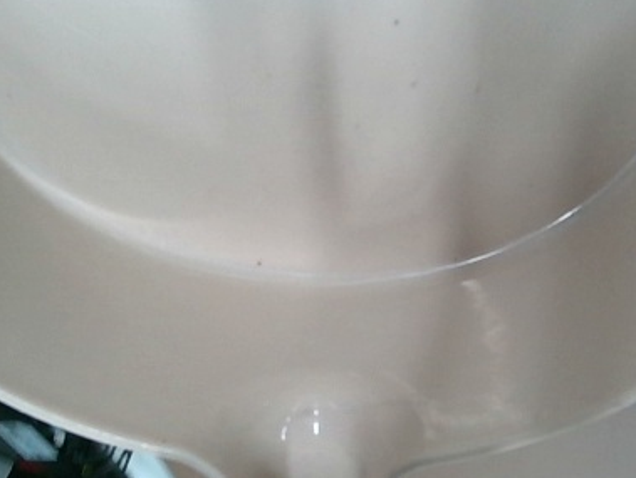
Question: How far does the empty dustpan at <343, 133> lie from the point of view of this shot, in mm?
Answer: 172

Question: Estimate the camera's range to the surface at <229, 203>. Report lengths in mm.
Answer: 181

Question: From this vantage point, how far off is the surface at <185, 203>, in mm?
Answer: 182

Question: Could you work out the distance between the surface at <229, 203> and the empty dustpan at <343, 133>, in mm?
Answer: 37

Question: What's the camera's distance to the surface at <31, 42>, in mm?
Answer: 171

